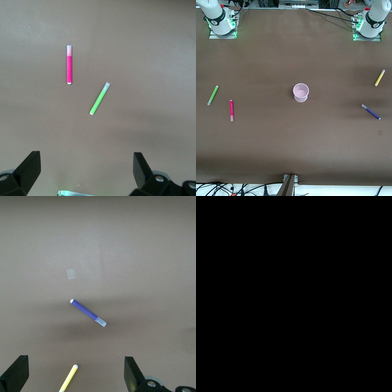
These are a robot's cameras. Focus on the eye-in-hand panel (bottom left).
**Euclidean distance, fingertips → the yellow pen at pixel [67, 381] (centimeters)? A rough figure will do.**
43

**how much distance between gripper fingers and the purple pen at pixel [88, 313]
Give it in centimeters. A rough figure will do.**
35

